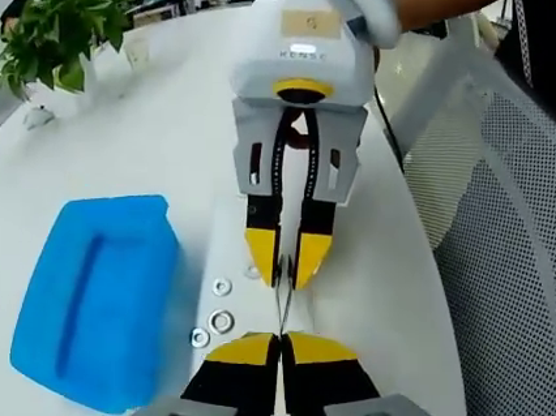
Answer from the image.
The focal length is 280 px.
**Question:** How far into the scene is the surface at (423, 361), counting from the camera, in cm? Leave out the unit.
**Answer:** 15.9

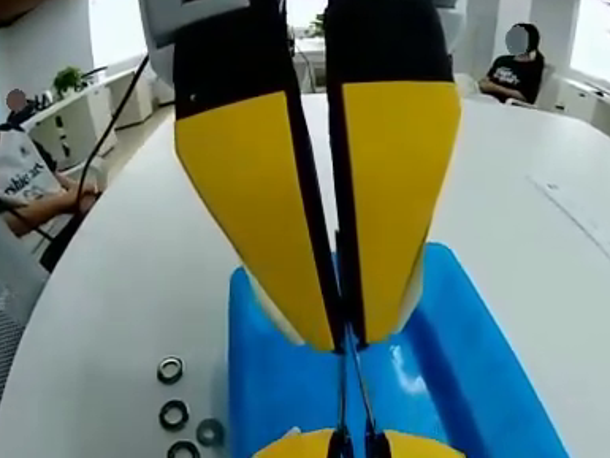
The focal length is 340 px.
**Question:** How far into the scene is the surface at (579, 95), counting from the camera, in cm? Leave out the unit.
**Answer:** 212.9

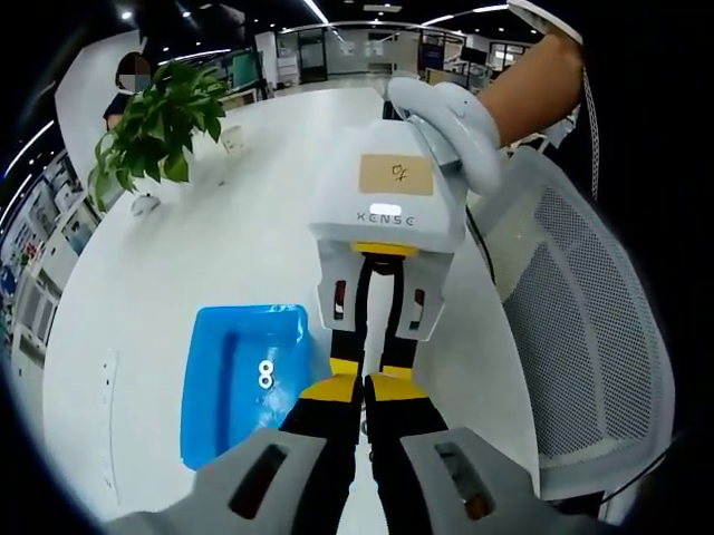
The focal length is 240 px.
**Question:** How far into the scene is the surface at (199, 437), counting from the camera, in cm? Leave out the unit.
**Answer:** 13.7

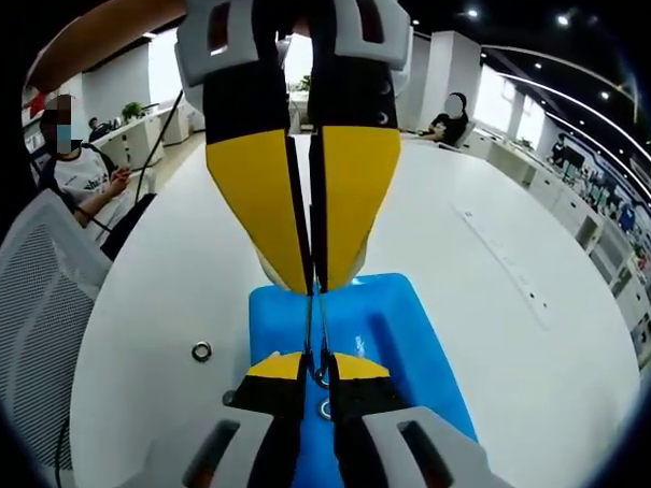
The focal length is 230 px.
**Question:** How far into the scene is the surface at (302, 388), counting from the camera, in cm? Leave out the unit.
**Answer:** 8.0

